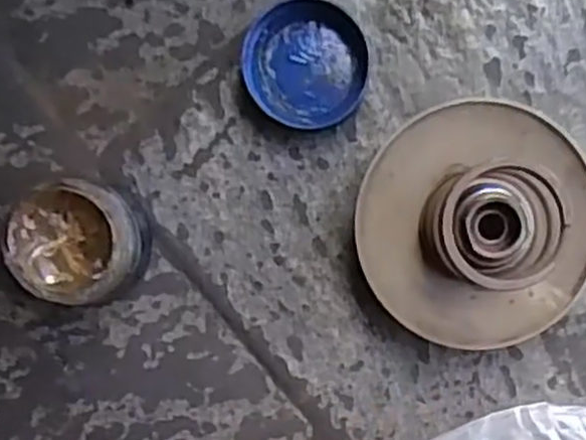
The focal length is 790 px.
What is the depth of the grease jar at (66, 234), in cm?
38.7
